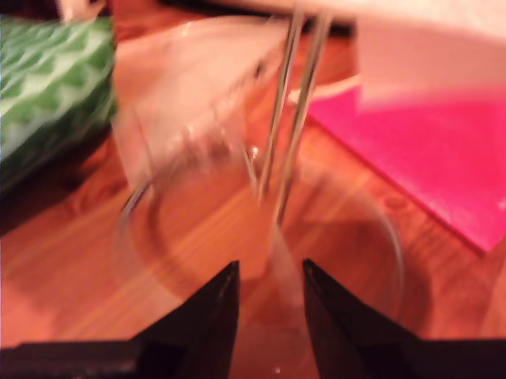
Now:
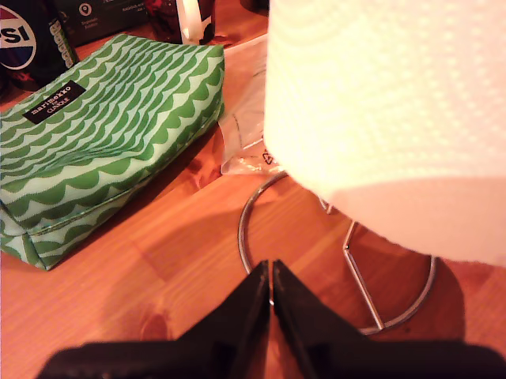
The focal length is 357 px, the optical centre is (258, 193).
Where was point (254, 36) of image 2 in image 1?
[164, 29]
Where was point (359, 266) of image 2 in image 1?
hidden
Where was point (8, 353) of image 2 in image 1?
out of view
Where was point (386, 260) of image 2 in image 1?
hidden
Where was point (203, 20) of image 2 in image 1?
[92, 1]
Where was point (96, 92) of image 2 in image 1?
out of view
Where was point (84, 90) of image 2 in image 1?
out of view
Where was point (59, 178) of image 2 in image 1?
out of view
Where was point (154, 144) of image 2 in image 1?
out of view
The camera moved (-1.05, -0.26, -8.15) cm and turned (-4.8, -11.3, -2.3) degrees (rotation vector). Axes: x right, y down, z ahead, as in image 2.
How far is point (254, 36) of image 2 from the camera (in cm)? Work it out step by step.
In image 1: (164, 29)
Lens distortion: small
Corrected for the turn = (164, 29) rotated by (4.8, 11.3, 2.3) degrees = (241, -5)
Disparity in y = -5 - 36 = -41 px
Pixels from centre = -5 - 193 = -198 px
Depth = (focal length · move down - pixels from centre · move ahead) / disparity = (357 · (-0.26) - (-198) · (-8.15)) / (-41) = (-92.82 - 1613.7) / (-41) = -1706.52 / (-41) = 41.6 cm
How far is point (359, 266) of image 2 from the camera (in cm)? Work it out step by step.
In image 1: hidden, so can't triangulate
Depth by eye ≈ 24.2 cm
